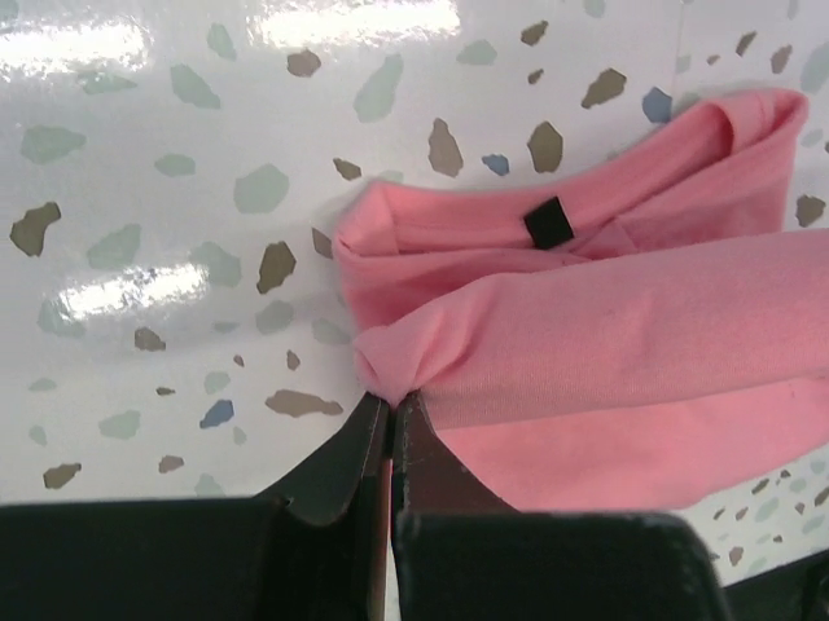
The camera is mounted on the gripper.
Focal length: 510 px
### Farther one, the small dark neck tag or the pink cloth?
A. the small dark neck tag B. the pink cloth
A.

### Find the true width of the small dark neck tag.
1.6 cm

### Determine the distance from the small dark neck tag at (548, 225) to the pink cloth at (637, 365).
A. 16.5 cm B. 7.7 cm C. 3.5 cm
B.

